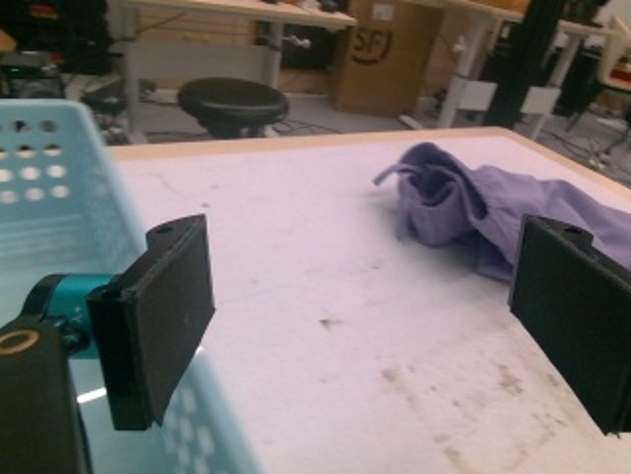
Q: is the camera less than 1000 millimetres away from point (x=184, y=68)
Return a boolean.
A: false
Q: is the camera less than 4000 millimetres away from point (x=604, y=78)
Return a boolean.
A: true
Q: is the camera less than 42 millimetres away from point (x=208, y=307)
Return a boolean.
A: false
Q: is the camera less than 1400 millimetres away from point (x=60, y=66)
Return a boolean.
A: false
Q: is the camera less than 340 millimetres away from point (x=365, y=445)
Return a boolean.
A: true
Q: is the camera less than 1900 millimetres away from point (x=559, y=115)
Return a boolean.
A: false
